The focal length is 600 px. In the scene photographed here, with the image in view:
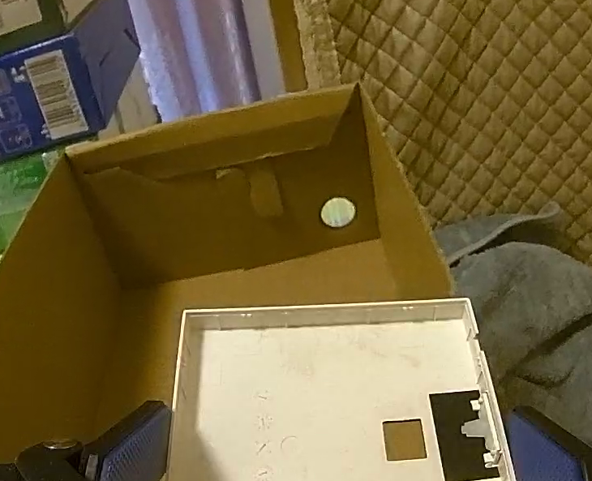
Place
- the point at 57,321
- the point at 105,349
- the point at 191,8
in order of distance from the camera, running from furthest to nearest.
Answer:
the point at 191,8
the point at 105,349
the point at 57,321

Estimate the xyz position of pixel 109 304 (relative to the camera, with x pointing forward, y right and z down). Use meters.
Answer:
(0.429, -0.136, 0.046)

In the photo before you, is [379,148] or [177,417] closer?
[177,417]

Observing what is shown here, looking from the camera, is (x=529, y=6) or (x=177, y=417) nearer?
(x=177, y=417)

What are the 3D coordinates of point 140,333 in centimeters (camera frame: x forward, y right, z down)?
(42.3, -11.2, 6.6)

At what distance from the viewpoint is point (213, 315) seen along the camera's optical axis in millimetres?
164

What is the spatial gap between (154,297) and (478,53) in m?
0.46

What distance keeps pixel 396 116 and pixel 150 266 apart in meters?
0.35

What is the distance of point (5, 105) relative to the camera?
473mm

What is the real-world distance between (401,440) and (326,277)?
0.982 feet

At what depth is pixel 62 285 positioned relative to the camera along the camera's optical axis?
1.185 ft

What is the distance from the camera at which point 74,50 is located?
0.46 meters

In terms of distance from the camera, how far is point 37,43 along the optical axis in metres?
0.45

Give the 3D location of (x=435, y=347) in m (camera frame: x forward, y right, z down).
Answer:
(0.159, 0.037, 0.029)

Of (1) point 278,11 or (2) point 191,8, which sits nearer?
(1) point 278,11

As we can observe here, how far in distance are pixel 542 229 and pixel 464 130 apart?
0.16 metres

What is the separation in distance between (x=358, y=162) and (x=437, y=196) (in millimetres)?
335

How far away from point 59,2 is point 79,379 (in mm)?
294

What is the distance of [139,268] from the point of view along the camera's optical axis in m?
0.46

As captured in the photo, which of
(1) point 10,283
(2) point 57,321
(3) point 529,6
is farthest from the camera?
(3) point 529,6

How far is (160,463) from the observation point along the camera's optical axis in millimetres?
122

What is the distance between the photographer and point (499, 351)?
2.012ft

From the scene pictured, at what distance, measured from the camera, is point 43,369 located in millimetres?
310
